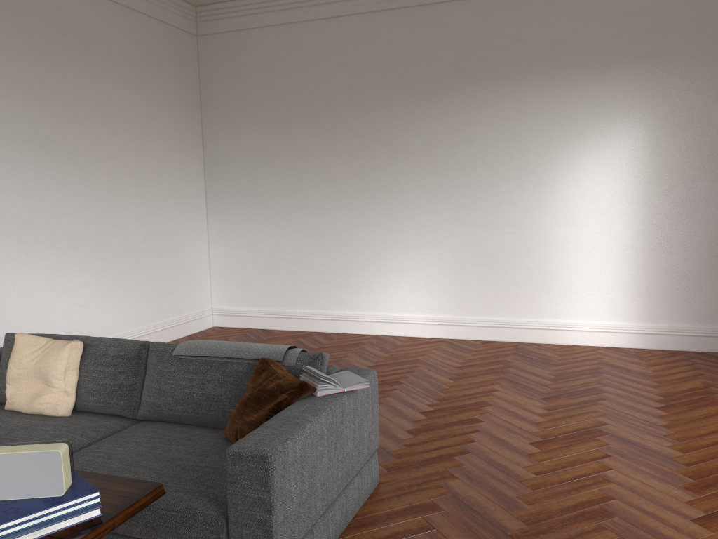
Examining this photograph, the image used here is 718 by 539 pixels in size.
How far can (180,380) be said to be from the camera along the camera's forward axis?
3401 mm

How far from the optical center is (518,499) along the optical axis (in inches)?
127

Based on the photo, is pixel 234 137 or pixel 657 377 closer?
pixel 657 377

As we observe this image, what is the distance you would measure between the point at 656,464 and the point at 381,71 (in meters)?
5.01

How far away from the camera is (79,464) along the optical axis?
2847 mm

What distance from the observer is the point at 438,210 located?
22.8 ft

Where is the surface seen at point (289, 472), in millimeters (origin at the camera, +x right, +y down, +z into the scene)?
(-267, 732, 2404)

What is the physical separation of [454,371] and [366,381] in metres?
2.61

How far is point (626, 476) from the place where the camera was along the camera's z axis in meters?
3.45

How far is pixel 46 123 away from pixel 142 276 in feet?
6.23

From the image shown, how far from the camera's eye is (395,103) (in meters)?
6.95

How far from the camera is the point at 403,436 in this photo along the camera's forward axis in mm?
4136

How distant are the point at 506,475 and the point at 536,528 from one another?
0.58 meters

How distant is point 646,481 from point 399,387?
7.29 feet

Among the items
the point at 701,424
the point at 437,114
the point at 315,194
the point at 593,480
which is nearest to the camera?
the point at 593,480

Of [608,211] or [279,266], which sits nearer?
[608,211]

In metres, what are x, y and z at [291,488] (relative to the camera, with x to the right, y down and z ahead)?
(-0.26, 0.80, 2.42)

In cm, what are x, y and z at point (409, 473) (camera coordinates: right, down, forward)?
(29, 109, 356)

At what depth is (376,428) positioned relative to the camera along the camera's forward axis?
133 inches

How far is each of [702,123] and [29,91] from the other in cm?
619

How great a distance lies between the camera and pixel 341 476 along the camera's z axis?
2.91 meters

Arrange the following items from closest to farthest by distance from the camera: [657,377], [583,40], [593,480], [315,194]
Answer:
[593,480] → [657,377] → [583,40] → [315,194]

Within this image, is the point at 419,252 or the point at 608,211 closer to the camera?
the point at 608,211
